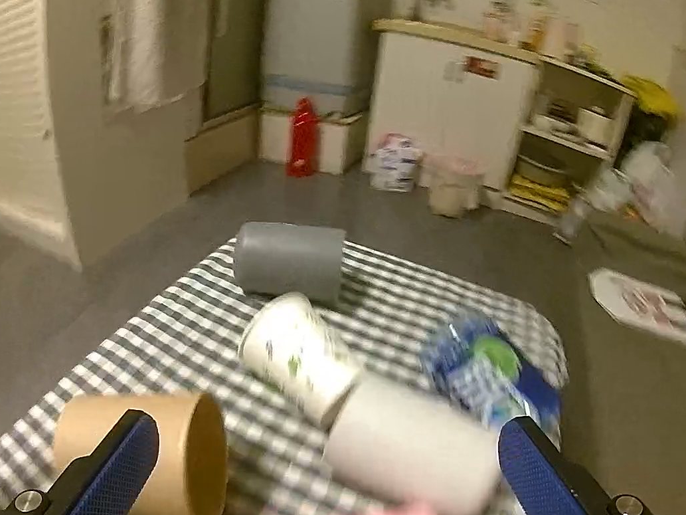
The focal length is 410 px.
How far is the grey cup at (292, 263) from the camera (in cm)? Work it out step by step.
Real span: about 10.1 cm
Opposite edges: (233, 259), (342, 268)
Span in pixels = sqrt((342 - 233)^2 + (268 - 259)^2) = 109 px
Depth = focal length * real span / span in pixels = 410 * 10.1 / 109 = 38.0 cm
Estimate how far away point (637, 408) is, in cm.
56.7
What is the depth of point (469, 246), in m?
1.58
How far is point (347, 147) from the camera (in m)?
1.91
